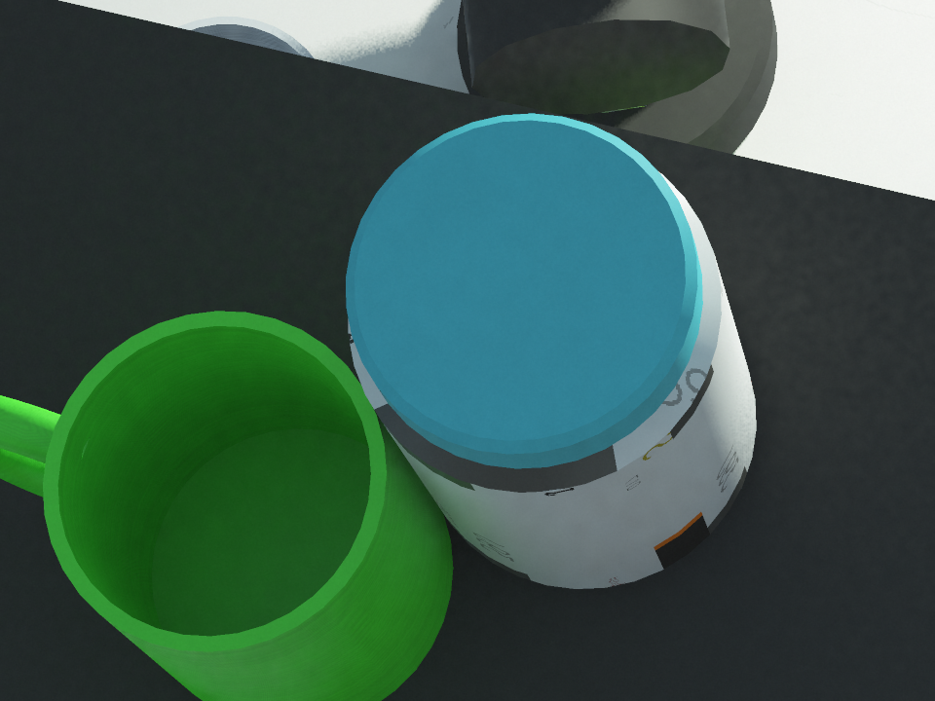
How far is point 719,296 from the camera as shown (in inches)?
28.16

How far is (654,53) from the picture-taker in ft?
4.400

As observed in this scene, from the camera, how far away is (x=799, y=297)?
0.808 m

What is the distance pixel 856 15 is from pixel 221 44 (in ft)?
2.173

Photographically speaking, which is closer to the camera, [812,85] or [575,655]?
[575,655]

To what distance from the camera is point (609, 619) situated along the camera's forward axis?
2.610ft

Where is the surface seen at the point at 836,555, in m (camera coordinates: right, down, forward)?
(0.076, 0.042, 0.792)

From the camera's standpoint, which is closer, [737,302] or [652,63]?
[737,302]

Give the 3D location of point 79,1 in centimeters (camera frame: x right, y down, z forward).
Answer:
(-15.3, -13.8, 152.0)

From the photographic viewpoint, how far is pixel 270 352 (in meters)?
0.752

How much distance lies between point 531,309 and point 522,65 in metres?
0.647

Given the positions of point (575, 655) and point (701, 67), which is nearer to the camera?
point (575, 655)

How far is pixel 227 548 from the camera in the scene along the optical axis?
80.8 centimetres

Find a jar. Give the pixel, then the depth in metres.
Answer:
(552,350), 0.697 metres

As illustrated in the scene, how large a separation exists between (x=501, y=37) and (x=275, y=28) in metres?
0.108

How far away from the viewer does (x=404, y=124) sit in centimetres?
83.2

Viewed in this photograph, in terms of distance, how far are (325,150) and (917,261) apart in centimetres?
13.0

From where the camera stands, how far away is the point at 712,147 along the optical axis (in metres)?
1.437
